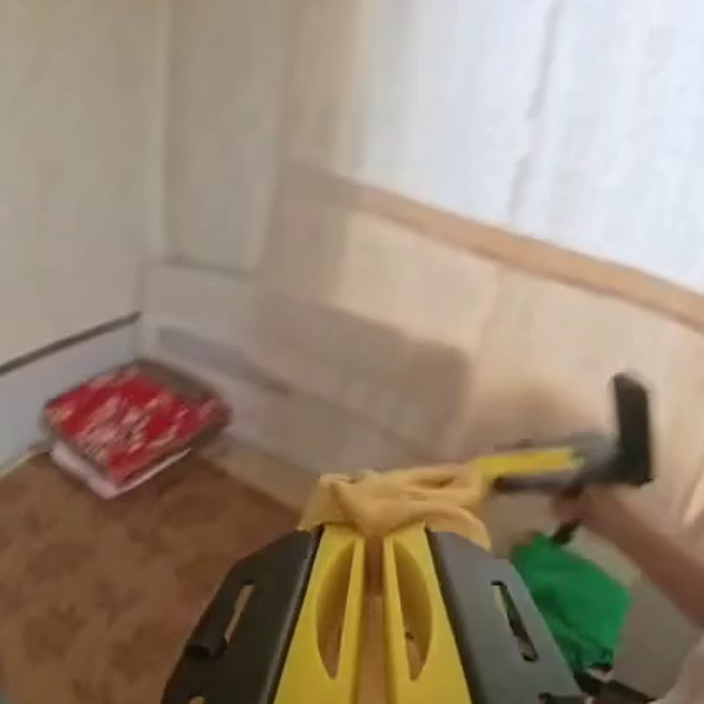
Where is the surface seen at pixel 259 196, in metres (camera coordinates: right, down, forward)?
(-0.326, -0.570, 1.704)

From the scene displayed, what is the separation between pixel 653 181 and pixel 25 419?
2.34 m

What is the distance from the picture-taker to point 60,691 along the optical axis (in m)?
0.87

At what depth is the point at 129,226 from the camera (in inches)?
80.08

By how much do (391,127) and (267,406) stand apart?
3.536 ft

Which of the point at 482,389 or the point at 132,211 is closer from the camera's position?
the point at 482,389

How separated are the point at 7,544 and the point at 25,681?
60.6cm

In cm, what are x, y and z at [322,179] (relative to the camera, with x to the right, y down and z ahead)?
(-9.5, -55.8, 152.3)

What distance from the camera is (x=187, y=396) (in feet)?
6.29

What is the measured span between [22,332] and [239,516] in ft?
3.93

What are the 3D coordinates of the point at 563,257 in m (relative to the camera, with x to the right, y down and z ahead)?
(0.525, -0.268, 1.166)

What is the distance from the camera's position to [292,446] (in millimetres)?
1805

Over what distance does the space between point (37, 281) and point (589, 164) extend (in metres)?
1.94

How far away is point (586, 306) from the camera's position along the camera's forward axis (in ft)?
3.78

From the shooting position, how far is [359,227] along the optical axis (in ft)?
4.85

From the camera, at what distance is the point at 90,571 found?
1274 millimetres

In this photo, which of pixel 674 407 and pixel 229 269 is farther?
pixel 229 269

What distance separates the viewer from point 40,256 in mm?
1721

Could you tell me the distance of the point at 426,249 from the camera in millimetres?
1373

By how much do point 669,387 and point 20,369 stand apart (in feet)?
7.50

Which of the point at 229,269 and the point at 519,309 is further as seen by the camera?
the point at 229,269
